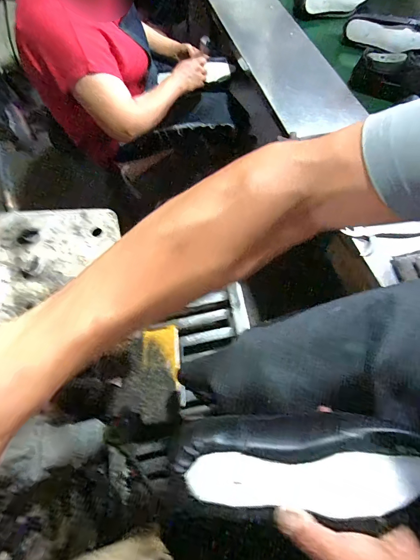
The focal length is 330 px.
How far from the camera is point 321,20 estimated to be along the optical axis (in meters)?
0.955

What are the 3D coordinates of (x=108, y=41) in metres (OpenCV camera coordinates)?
(-0.256, -0.598, 0.725)

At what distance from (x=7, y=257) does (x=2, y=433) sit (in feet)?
1.464

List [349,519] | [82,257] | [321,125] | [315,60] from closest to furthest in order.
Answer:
[349,519], [82,257], [321,125], [315,60]

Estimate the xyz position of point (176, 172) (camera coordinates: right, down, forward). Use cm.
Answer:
(-12.5, -40.8, 116.3)

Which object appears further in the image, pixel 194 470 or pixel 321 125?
pixel 321 125

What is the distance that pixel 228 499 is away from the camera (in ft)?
1.213

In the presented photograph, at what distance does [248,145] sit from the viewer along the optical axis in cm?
111.7

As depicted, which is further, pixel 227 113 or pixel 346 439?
pixel 227 113

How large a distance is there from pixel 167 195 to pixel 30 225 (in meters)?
0.675

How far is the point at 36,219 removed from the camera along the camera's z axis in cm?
62.0

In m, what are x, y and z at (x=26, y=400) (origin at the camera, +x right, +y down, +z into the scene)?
(-0.107, 0.064, 0.222)

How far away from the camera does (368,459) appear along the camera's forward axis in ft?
1.237

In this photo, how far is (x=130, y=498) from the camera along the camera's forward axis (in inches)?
40.53

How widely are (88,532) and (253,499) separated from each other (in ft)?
2.592

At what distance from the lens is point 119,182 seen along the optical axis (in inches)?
46.54

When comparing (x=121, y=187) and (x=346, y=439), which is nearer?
(x=346, y=439)

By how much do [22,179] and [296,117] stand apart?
91.0 centimetres

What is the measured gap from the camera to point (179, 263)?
8.67 inches

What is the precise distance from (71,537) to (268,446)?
0.798 metres

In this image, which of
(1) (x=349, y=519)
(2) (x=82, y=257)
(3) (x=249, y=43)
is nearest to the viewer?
(1) (x=349, y=519)

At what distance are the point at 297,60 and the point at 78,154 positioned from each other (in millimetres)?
776

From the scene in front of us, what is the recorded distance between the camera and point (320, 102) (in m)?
0.792
